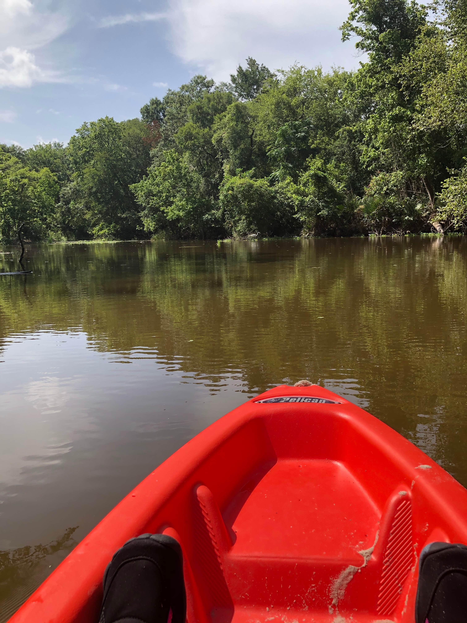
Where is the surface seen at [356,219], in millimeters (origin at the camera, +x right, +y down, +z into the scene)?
(8792, -6543, 29344)

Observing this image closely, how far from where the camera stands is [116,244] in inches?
1468

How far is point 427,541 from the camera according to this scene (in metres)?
1.64

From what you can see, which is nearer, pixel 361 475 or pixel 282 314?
pixel 361 475

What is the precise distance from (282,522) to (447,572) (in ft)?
2.61

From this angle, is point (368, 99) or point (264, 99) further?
point (264, 99)

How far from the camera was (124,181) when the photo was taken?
44.7 metres

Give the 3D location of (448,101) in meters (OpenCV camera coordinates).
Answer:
(8.34, -8.14, 15.95)

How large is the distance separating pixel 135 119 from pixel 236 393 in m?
58.1

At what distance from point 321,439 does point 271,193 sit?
3153cm

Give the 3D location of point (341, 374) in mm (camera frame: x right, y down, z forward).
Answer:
(1155, 671, 4375)

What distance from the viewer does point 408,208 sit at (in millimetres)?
25625

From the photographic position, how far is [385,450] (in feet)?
6.73

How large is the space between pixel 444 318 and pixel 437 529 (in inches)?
210

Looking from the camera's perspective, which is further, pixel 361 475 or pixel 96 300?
pixel 96 300

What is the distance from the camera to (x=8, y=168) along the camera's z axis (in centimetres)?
3048

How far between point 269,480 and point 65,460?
5.01 feet

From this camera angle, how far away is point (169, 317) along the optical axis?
7.19 metres

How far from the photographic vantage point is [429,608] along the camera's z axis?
139 centimetres

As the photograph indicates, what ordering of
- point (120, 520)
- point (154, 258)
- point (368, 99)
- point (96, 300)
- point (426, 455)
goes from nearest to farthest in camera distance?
point (120, 520), point (426, 455), point (96, 300), point (154, 258), point (368, 99)

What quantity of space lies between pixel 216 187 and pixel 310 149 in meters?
9.56

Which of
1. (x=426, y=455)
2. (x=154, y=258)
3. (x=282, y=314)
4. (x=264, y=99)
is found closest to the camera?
(x=426, y=455)

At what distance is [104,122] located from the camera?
42.1m
